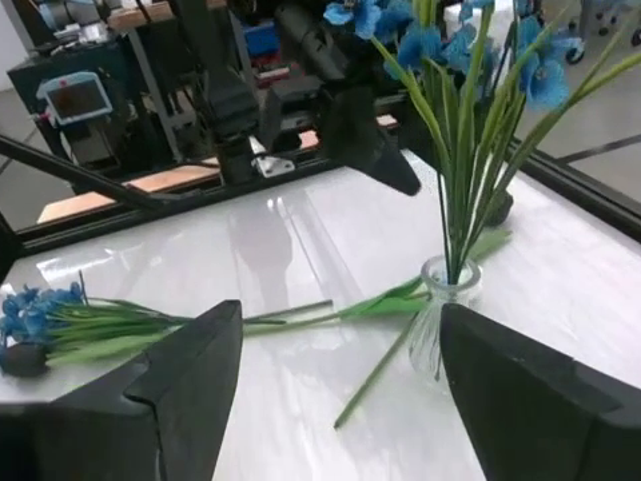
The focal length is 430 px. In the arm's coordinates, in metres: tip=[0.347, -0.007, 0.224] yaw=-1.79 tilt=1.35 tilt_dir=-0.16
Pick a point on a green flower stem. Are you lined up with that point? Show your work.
Green flower stem: pixel (386, 360)
Spot straight below the gripper: below the image
Error right in the image ≈ 0.006 m
Error up in the image ≈ 0.174 m
Image right, in the arm's axes = (cos(yaw), sin(yaw)) = (cos(-1.79), sin(-1.79)) = (-0.217, -0.976)
Image up, in the arm's axes = (-sin(yaw), cos(yaw)) = (0.976, -0.217)
Move = error right · image right + error up · image up = 0.006 · (-0.217, -0.976) + 0.174 · (0.976, -0.217) = (0.169, -0.044) m
Goal = tip + move = (0.347, -0.007) + (0.169, -0.044) = (0.516, -0.051) m
Length of the move = √(0.169² + (-0.044)²) = 0.175 m
Lined up (within 0.02 m)? 0.175 ≥ 0.02, so no
